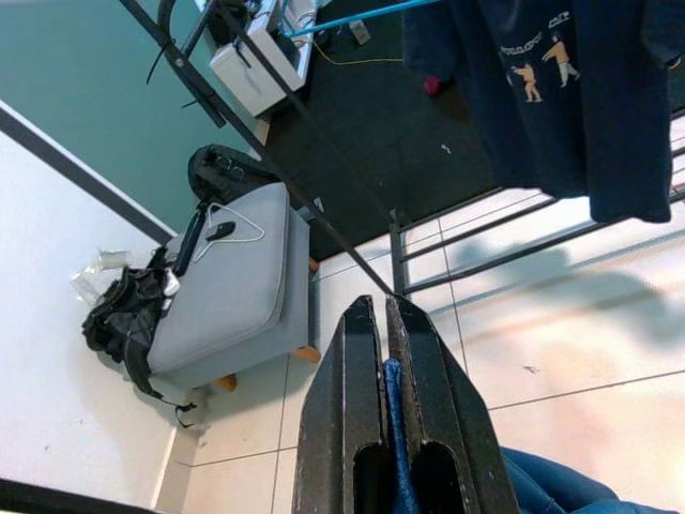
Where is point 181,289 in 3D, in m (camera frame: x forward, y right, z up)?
(1.175, -0.435, -0.108)

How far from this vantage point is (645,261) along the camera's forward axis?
0.88m

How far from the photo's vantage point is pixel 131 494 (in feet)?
3.66

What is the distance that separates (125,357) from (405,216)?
0.86 m

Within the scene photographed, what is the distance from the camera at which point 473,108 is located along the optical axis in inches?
27.10

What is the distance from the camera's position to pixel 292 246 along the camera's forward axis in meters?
1.19

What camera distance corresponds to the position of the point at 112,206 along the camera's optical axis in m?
1.34

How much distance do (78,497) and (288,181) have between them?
913 mm

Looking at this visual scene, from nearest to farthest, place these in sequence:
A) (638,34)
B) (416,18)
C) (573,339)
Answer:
(638,34)
(416,18)
(573,339)

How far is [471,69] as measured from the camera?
0.64m

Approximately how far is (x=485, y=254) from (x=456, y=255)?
0.260 ft

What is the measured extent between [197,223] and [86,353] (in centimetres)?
46.0

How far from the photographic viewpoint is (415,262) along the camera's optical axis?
1223 mm

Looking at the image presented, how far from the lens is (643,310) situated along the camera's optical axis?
0.83 m

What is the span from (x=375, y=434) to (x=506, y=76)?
658mm

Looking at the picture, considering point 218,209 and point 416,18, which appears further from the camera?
point 218,209

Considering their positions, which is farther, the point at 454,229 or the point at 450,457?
the point at 454,229

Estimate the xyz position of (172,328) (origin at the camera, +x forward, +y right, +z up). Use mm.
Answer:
(1098, -429, -199)

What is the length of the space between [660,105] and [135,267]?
125.6 cm

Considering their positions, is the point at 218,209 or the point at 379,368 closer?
the point at 379,368

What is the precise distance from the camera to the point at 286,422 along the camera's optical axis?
116.2 centimetres

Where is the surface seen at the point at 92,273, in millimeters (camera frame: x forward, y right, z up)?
(1137, -656, -63)

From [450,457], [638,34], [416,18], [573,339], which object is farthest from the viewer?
[573,339]
